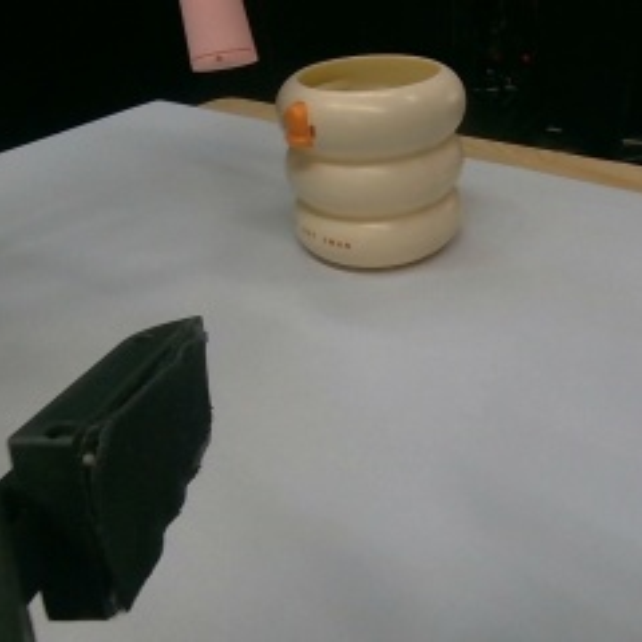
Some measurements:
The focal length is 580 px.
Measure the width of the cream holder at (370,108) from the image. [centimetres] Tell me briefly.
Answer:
Roughly 9.4 centimeters.
